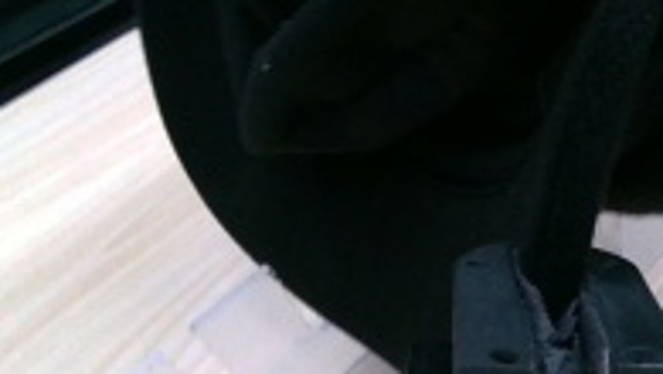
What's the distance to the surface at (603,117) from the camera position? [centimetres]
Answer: It's 8.2 cm away.
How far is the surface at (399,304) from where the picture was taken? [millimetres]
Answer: Looks like 193 mm.
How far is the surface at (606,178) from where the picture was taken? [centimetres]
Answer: It's about 8.5 cm away.
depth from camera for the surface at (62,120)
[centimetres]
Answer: The camera is 47.9 cm from the surface at (62,120).
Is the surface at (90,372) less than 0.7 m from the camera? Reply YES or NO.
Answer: YES
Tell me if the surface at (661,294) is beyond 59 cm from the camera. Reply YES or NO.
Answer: NO
